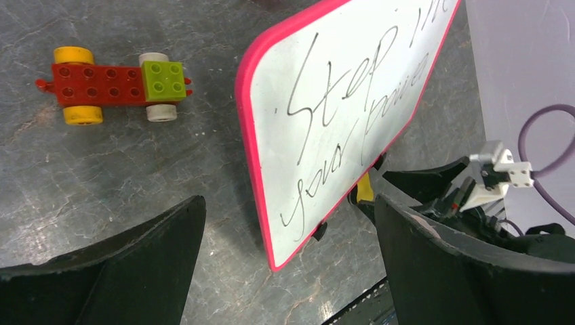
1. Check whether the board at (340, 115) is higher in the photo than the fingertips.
yes
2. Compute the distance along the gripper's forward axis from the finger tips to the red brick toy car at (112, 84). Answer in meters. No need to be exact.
0.13
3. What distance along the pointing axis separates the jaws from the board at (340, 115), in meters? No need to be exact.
0.11
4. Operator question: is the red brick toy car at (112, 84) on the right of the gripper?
no
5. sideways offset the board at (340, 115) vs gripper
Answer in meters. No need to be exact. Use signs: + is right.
+0.04
